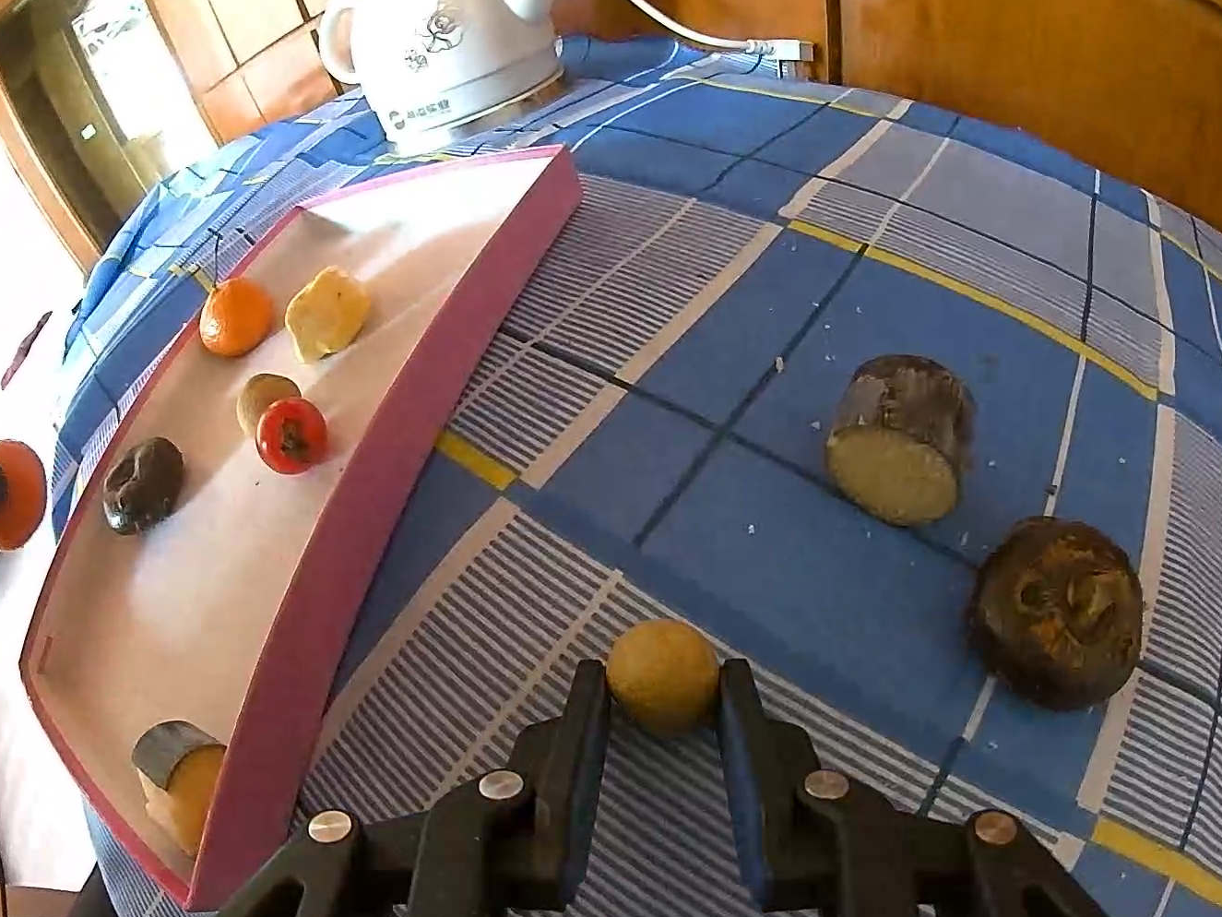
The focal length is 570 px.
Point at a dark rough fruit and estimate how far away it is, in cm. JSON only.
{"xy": [1054, 615], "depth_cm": 10.2}
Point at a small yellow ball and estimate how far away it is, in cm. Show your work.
Position in the image: (660, 665)
Opposite edges: (624, 634), (705, 715)
Span in pixels = √((705 - 624)² + (715 - 634)²) = 115 px
Actual span ≈ 2.4 cm
Distance = focal length · actual span / span in pixels = 570 · 2.4 / 115 = 11.9 cm
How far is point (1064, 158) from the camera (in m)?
0.23
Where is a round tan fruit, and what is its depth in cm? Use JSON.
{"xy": [266, 387], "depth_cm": 16.3}
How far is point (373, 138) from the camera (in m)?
0.37
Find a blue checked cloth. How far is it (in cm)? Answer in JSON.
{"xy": [763, 232], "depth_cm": 20.7}
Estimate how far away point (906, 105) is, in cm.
27.0
